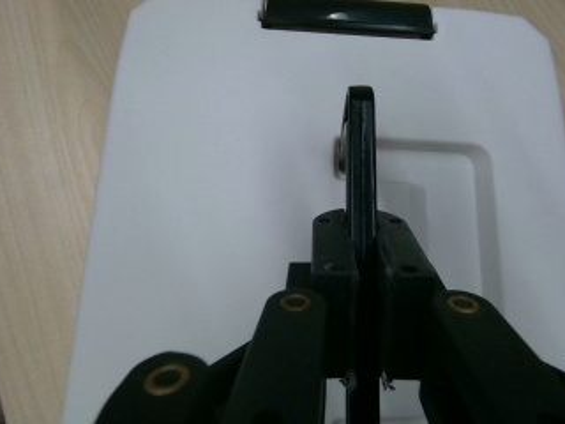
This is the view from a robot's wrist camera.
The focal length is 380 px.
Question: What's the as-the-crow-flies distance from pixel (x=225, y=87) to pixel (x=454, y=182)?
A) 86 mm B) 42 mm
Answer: A)

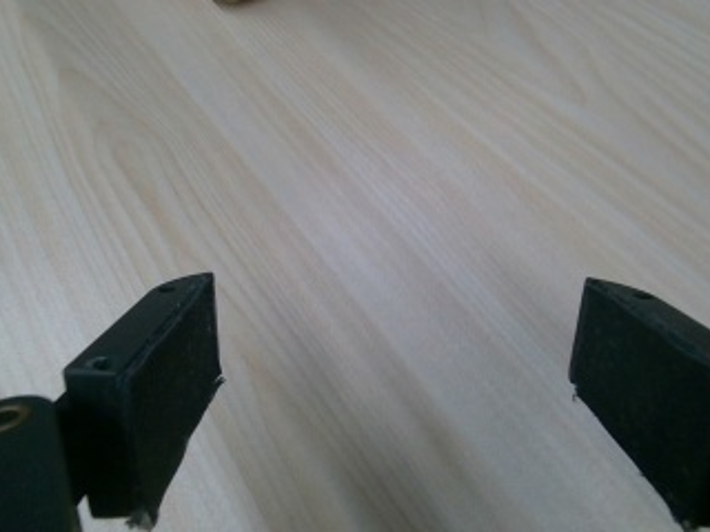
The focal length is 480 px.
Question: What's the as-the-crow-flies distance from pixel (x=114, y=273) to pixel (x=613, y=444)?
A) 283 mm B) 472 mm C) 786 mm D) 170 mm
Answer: D)

